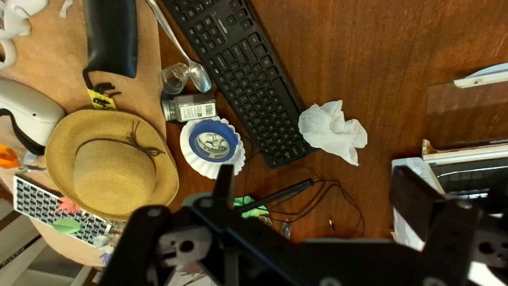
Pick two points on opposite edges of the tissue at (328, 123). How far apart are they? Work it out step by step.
Physical size: about 15.7 cm
Opposite edges: (302, 112), (367, 141)
Size in pixels = sqrt((367 - 302)^2 + (141 - 112)^2) = 71 px
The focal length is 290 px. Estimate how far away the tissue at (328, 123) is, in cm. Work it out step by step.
Depth = focal length * physical size / size in pixels = 290 * 15.7 / 71 = 64.1 cm
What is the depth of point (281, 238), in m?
0.088
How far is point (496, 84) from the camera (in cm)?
53.7
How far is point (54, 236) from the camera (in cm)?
100.1
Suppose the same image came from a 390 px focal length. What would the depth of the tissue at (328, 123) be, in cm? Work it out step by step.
Depth = focal length * physical size / size in pixels = 390 * 15.7 / 71 = 86.2 cm
